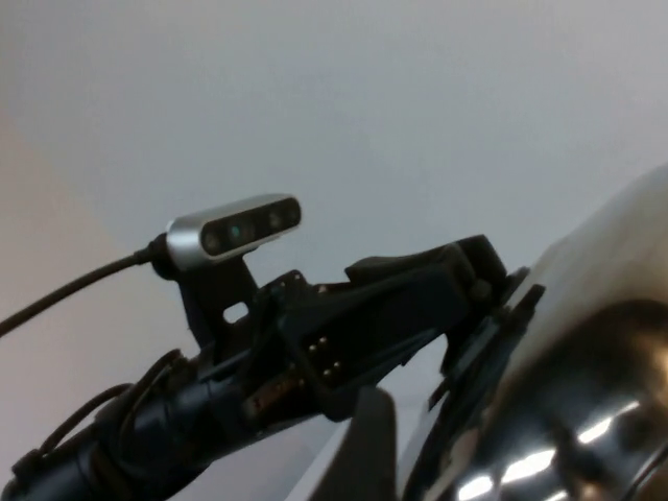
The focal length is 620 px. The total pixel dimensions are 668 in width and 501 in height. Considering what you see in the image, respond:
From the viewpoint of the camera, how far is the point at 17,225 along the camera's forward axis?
1.31 m

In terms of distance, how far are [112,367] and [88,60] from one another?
0.60 m

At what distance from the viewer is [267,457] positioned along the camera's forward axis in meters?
1.42

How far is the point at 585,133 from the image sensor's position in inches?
25.21

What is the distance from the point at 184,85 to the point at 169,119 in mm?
99

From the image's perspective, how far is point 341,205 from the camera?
0.94m

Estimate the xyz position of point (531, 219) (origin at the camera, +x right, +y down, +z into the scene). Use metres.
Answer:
(0.243, -0.057, 0.752)

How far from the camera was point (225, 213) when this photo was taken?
0.31 metres

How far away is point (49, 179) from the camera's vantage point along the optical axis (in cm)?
136.5

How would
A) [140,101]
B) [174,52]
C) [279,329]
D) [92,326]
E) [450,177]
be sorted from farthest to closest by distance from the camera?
1. [92,326]
2. [140,101]
3. [174,52]
4. [450,177]
5. [279,329]

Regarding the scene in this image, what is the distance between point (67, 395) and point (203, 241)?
109.9 centimetres

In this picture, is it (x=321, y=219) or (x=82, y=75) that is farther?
(x=82, y=75)

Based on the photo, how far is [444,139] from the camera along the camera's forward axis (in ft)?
2.47

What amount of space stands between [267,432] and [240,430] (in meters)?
0.01

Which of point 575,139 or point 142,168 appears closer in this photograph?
point 575,139

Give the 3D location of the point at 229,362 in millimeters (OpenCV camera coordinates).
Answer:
(-47, 45, 294)

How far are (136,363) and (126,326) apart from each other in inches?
3.19

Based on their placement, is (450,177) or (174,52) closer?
(450,177)

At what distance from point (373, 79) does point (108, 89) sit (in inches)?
22.89

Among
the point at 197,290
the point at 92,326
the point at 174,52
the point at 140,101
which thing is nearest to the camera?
the point at 197,290

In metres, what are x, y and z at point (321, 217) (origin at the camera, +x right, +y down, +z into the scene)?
(-0.011, -0.079, 0.992)

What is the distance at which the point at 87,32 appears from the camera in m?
1.05

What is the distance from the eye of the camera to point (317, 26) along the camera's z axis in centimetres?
75.5
